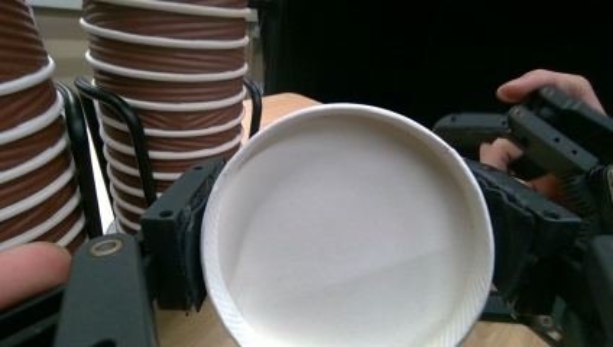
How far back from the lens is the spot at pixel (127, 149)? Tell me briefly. Around 17 cm.
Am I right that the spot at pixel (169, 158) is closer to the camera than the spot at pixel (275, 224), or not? No
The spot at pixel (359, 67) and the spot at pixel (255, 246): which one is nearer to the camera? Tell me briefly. The spot at pixel (255, 246), it seems.
